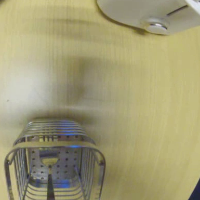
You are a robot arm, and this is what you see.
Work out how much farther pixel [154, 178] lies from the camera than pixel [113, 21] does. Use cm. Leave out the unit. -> 4.5
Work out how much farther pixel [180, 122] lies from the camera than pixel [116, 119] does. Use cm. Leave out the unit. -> 3.4
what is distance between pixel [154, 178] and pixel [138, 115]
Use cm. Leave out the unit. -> 13.9
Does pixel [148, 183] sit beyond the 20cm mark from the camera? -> yes
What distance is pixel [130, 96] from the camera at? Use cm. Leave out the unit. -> 22.7
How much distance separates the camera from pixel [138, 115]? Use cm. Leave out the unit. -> 23.3
